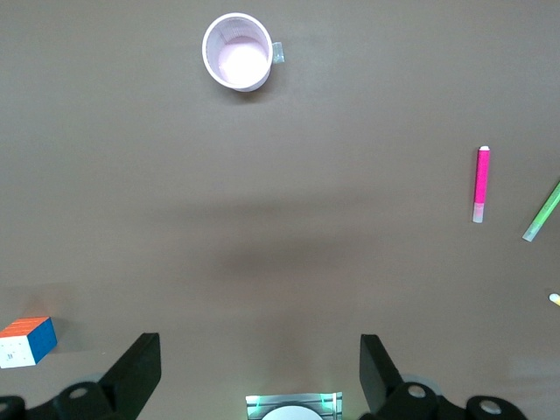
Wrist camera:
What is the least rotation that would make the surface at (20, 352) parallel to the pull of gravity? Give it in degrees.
86 degrees
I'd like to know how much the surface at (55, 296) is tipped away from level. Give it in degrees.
0 degrees
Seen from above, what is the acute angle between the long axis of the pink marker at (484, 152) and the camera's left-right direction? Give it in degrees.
84 degrees
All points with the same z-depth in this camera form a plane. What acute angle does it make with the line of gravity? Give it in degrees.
74 degrees
